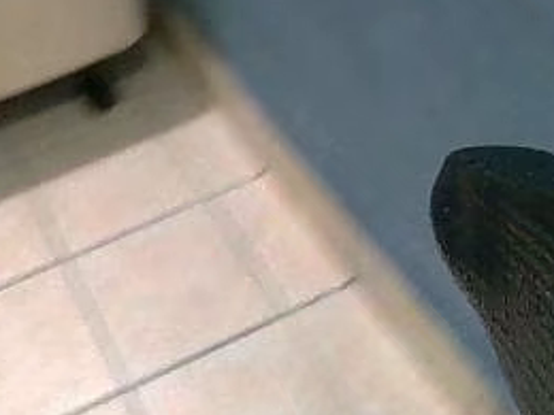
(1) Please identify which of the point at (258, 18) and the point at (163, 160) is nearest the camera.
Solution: The point at (258, 18), I think.
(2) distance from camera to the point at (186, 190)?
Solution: Depth: 1.044 meters.
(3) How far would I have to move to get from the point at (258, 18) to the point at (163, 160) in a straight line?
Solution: It's about 0.272 meters.
